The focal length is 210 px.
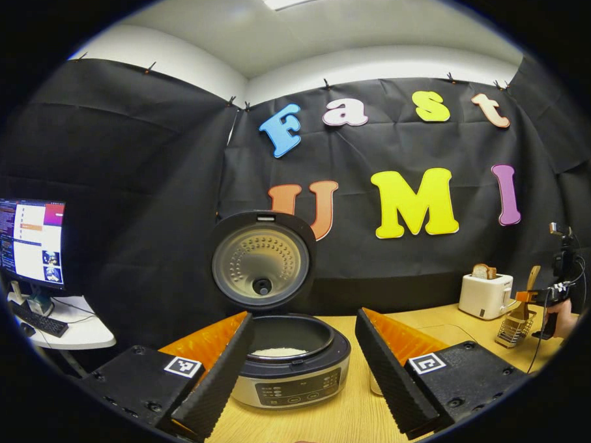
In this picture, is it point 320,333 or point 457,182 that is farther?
point 457,182

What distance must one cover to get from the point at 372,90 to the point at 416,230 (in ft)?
2.804

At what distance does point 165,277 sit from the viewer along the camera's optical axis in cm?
74.7

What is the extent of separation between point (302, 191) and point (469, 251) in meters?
0.776

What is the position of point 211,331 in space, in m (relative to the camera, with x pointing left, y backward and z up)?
(0.054, -0.104, -0.078)

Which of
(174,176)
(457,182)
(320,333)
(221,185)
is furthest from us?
(221,185)

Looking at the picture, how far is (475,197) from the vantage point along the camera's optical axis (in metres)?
0.581

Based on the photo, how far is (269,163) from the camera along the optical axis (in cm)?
101.5

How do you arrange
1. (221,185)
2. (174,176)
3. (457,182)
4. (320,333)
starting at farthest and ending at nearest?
(221,185)
(174,176)
(457,182)
(320,333)

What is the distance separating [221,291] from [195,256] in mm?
595

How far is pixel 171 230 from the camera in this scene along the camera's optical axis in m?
0.812

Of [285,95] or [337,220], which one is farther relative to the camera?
[285,95]

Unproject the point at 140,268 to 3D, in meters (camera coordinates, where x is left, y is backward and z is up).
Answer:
(0.668, -0.679, -0.221)

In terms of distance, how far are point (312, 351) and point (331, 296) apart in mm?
570

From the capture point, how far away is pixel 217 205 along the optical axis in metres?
1.009

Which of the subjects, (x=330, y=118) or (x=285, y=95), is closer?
(x=330, y=118)

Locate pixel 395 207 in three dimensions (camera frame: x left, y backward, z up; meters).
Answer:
(-0.390, -0.741, 0.064)

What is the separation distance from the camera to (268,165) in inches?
39.85

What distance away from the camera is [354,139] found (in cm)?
85.3

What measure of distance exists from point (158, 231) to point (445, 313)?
4.045 ft

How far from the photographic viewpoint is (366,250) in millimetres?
758

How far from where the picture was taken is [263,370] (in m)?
0.195

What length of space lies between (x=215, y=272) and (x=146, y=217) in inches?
25.35
